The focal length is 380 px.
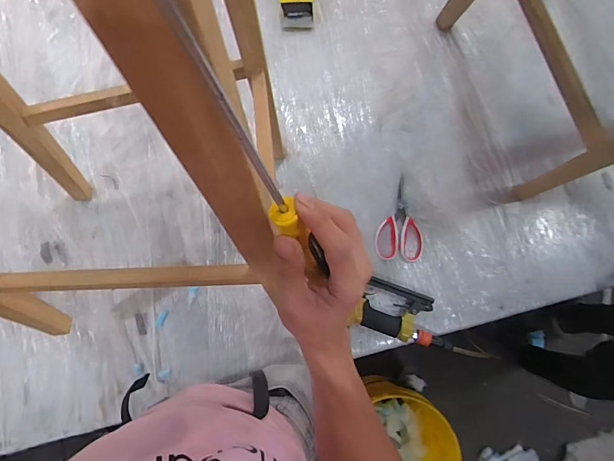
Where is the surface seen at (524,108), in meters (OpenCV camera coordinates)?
(0.448, -0.252, 0.787)

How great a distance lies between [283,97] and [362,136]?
19.6cm

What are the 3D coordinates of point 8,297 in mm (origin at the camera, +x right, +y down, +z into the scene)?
(-409, 92, 523)

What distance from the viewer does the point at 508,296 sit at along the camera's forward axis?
0.808 metres

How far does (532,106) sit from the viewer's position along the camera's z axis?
0.778m

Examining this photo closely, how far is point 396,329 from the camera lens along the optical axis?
0.762 m

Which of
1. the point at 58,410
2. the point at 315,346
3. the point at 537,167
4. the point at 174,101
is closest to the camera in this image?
the point at 174,101

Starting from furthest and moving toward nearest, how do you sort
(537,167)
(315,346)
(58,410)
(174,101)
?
(537,167) → (58,410) → (315,346) → (174,101)

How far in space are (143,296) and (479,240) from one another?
27.93 inches

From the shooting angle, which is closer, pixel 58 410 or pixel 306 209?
pixel 306 209

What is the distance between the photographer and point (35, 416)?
29.71 inches

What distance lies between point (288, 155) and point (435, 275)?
0.406m

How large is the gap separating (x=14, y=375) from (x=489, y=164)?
3.526 feet

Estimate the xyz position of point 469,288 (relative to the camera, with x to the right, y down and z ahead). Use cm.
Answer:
(34.0, 12.2, 79.8)

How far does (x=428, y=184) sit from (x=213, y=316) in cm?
53.2

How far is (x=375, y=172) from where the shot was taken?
2.689ft

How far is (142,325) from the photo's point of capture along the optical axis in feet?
2.565

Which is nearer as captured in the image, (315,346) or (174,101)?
(174,101)

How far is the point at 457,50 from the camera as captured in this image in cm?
86.5

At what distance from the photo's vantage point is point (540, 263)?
31.93 inches

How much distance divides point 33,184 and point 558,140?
3.581 ft

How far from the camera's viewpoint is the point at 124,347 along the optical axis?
0.773 metres

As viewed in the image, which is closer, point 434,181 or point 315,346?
point 315,346
